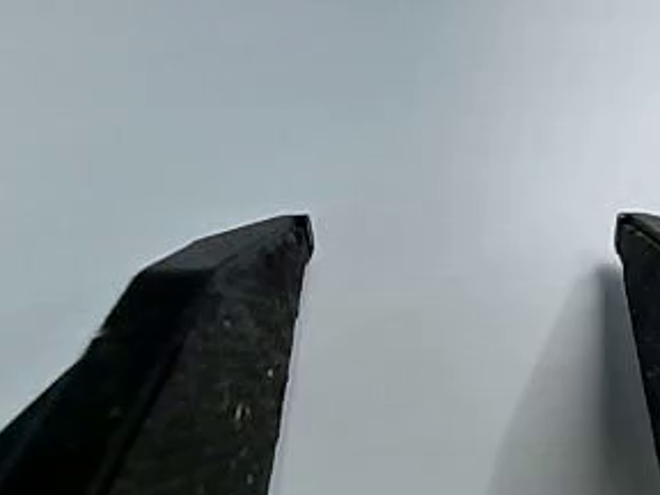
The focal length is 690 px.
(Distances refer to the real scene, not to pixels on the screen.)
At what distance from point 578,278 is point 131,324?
6.3 cm

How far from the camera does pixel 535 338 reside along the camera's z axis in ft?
0.320

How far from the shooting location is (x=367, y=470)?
0.092m

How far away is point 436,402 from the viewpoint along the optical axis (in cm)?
9.5

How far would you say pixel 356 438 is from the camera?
94 millimetres

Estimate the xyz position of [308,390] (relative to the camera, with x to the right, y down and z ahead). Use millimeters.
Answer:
(-3, 19, 98)

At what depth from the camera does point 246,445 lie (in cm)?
8.4

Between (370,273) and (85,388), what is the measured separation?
4.8 cm

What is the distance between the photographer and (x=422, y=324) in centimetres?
10.0

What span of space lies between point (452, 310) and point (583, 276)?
2.1 centimetres

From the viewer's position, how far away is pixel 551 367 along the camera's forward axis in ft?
0.313

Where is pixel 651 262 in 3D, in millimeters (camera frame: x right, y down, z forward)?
(39, 2, 79)

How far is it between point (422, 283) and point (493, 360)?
0.015 metres

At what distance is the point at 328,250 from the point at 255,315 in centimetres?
2.4

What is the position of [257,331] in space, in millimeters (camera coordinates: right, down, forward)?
(-8, 10, 86)

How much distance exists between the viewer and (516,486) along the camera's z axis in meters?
0.089

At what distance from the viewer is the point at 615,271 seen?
0.329 feet
